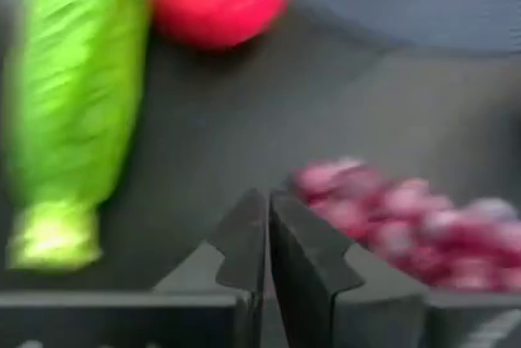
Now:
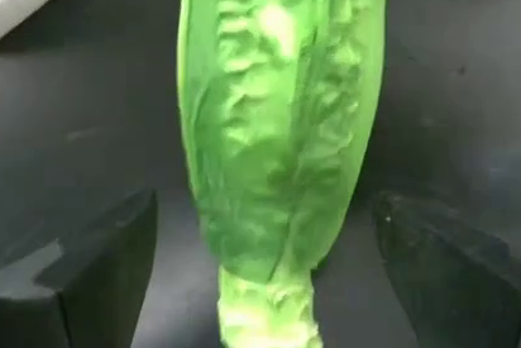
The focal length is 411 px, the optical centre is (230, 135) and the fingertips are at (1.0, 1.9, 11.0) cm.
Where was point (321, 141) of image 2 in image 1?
[93, 115]
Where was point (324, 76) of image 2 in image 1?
[99, 79]
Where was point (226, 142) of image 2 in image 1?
[40, 111]
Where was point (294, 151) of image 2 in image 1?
[78, 113]
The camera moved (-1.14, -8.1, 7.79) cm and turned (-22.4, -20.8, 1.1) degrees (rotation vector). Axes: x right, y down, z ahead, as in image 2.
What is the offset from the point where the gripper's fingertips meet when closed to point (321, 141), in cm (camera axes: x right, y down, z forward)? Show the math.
In image 1: (93, 115)
Lens distortion: small
Corrected for the turn = (93, 115) rotated by (22.4, 20.8, -1.1) degrees = (241, -53)
Parallax in y = -53 - 141 = -194 px
Pixels from centre = -53 - 135 = -188 px
Depth = (focal length * move down - pixels from centre * move ahead) / parallax = (411 * (-8.1) - (-188) * 7.79) / (-194) = (-3329.1 - (-1464.52)) / (-194) = -1864.58 / (-194) = 9.6 cm
Right of the camera = (x - centre x) * depth / focal length = (321 - 230) * 9.6 / 411 = 2.1 cm
Down from the camera = (y - centre y) * depth / focal length = (141 - 135) * 9.6 / 411 = 0.1 cm
Offset = (right, down, depth) - fingertips = (2.1, 0.1, 9.6) - (1.0, 1.9, 11.0) = (1.1, -1.8, -1.4) cm
Between the fingers? no
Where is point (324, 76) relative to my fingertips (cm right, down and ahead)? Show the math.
In image 1: (99, 79)
Lens distortion: small
Corrected for the turn = (99, 79) rotated by (22.4, 20.8, -1.1) degrees = (244, -96)
Parallax in y = -96 - 76 = -172 px
Pixels from centre = -96 - 135 = -231 px
Depth = (focal length * move down - pixels from centre * move ahead) / parallax = (411 * (-8.1) - (-231) * 7.79) / (-172) = (-3329.1 - (-1799.49)) / (-172) = -1529.61 / (-172) = 8.9 cm
Right of the camera = (x - centre x) * depth / focal length = (324 - 230) * 8.9 / 411 = 2.0 cm
Down from the camera = (y - centre y) * depth / focal length = (76 - 135) * 8.9 / 411 = -1.3 cm
Offset = (right, down, depth) - fingertips = (2.0, -1.3, 8.9) - (1.0, 1.9, 11.0) = (1.0, -3.2, -2.1) cm
Between the fingers? no
